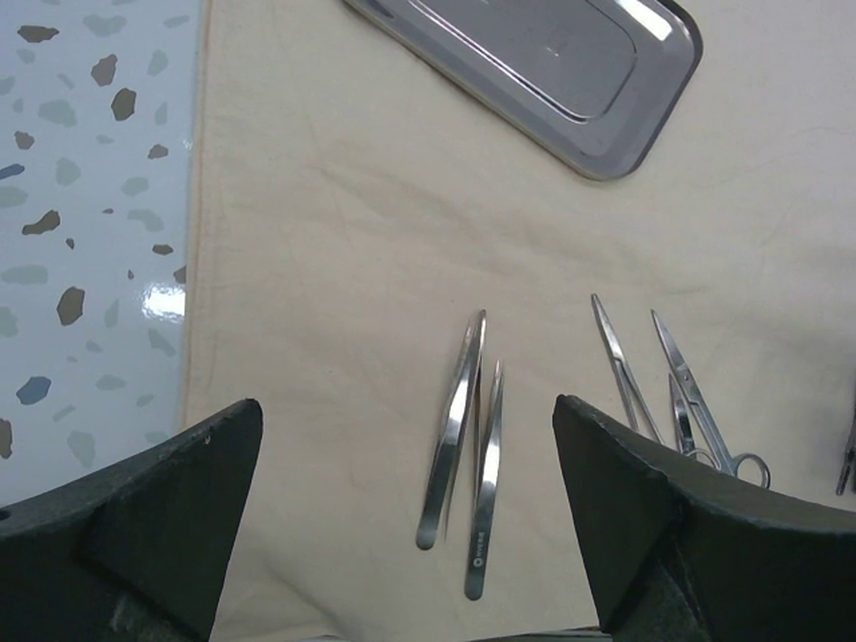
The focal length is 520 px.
Q1. Please say whether the scissors @ [676, 393] lies to the right of the robot's hand. (Y/N)
A1. Y

Q2. The scissors @ [676, 393]: still ahead of the fingertips after they advance 7 in in the direction they face? (Y/N)
A2. N

